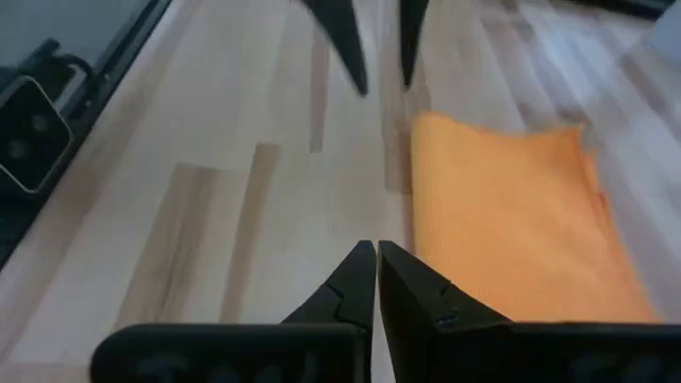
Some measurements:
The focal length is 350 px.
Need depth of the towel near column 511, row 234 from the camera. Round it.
9 inches
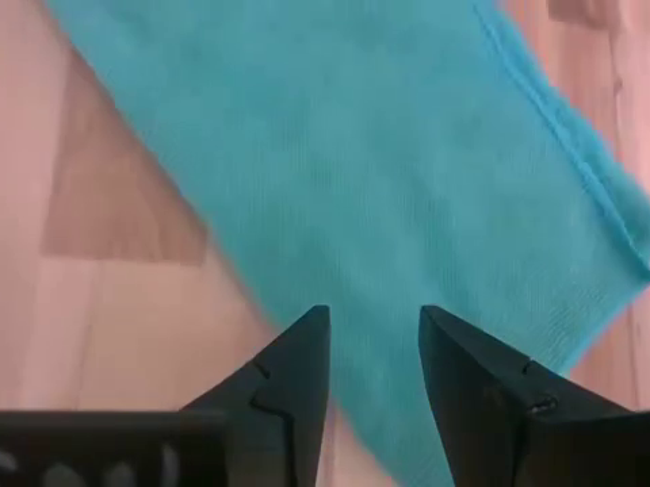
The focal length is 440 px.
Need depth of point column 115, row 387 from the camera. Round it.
5 inches
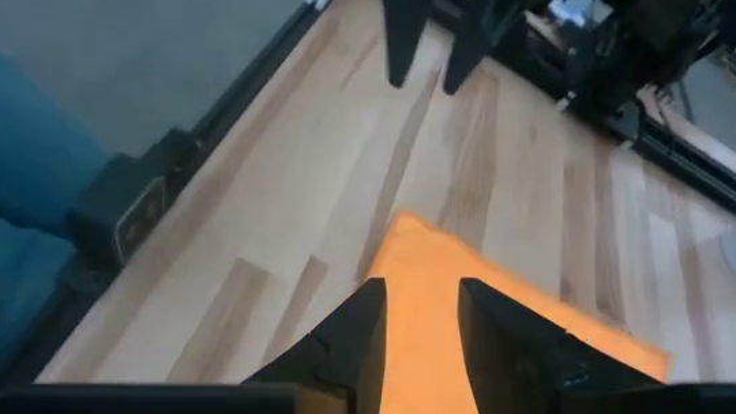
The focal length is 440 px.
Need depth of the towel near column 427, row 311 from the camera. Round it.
13 inches
